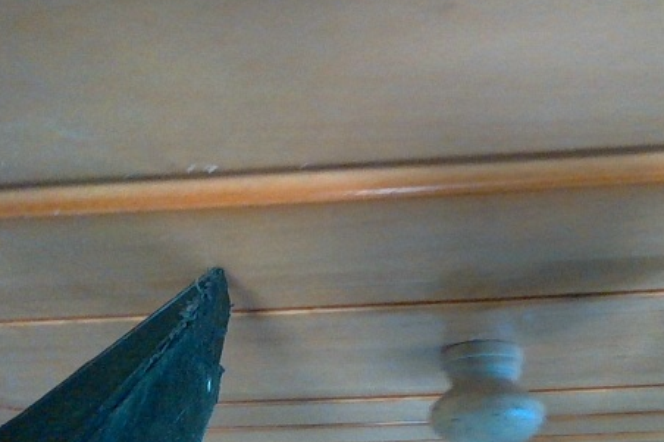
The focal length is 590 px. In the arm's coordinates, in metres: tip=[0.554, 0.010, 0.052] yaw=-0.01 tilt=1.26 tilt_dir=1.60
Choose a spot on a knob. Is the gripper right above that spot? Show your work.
Knob: at (485, 410)
Where the gripper would land: (458, 283)
Offset right in the image ≈ 0.003 m
Offset up in the image ≈ -0.006 m
Image right, in the arm's axes = (cos(yaw), sin(yaw)) = (cos(-0.01), sin(-0.01)) = (1.000, -0.010)
Image up, in the arm's axes = (-sin(yaw), cos(yaw)) = (0.010, 1.000)
Move = offset right × image right + offset up × image up = 0.003 × (1.000, -0.010) + (-0.006) × (0.010, 1.000) = (0.003, -0.006) m
Target = tip + move = (0.554, 0.010) + (0.003, -0.006) = (0.557, 0.004) m
Distance to move = √(0.003² + (-0.006)²) = 0.007 m
Lined up (within 0.02 m)? 0.007 < 0.02, so yes
